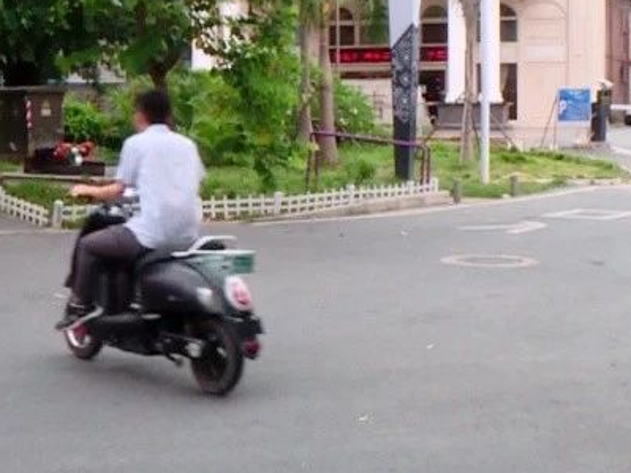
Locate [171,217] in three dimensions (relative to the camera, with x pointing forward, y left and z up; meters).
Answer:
(7.82, 0.80, 0.10)

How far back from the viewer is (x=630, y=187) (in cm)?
2612

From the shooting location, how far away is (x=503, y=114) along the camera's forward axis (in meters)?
40.6

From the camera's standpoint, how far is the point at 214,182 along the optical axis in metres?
19.3

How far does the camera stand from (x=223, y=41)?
18.2m

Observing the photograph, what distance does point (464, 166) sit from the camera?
28.9 metres

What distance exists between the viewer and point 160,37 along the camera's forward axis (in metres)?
17.4

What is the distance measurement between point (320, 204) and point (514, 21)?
120ft

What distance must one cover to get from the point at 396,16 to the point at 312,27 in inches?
55.1

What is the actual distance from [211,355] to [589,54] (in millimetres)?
52146

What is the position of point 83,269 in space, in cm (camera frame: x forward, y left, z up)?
(818, 137, -20)

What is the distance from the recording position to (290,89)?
1892 centimetres

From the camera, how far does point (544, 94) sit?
177ft

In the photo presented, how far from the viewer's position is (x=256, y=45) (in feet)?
59.0

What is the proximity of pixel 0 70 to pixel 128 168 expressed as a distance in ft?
96.8

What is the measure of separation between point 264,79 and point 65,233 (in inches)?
145

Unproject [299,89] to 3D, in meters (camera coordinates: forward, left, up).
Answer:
(20.32, 0.23, 2.13)
